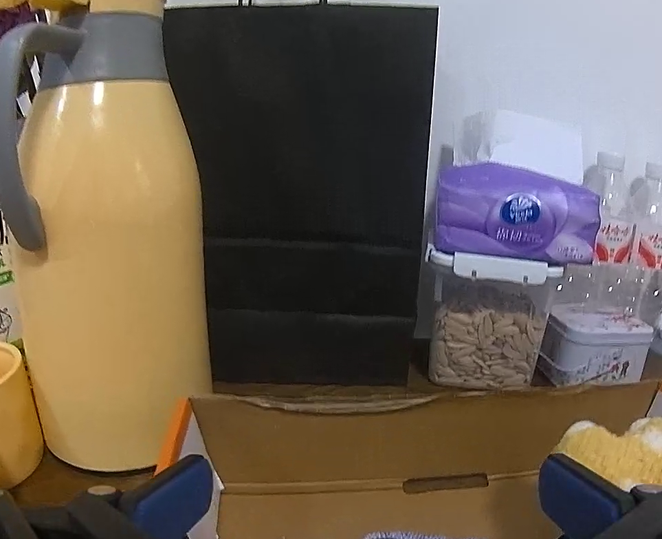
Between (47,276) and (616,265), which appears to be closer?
(47,276)

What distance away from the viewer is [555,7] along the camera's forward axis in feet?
1.544

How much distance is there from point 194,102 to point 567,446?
0.369 metres

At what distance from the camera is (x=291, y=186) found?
16.39 inches

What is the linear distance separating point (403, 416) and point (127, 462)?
18.6 cm

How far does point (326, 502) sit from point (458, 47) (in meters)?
0.441

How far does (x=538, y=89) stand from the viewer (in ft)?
1.628

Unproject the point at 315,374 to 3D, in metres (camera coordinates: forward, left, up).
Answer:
(0.449, 0.015, -0.093)

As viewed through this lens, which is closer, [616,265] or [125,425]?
[125,425]

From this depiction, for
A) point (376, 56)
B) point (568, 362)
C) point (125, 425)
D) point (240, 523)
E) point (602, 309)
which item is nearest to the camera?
point (240, 523)

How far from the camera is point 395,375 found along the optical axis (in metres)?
0.446

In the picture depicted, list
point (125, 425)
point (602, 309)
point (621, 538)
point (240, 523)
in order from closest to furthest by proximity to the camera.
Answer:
point (621, 538) < point (240, 523) < point (125, 425) < point (602, 309)

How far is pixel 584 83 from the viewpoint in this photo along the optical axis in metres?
0.493

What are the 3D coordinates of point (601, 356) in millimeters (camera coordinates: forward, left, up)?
(429, -253, -77)

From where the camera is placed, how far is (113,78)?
0.899 ft

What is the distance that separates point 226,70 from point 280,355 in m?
0.248

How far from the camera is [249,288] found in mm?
434

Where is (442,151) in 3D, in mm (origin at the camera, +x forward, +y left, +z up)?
(510, -112, 122)

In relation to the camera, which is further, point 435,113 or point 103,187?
point 435,113

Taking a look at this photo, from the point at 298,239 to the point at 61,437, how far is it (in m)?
0.242

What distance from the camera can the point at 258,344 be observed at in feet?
1.458

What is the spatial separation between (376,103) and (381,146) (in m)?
0.035

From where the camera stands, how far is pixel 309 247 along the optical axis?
42.5 centimetres
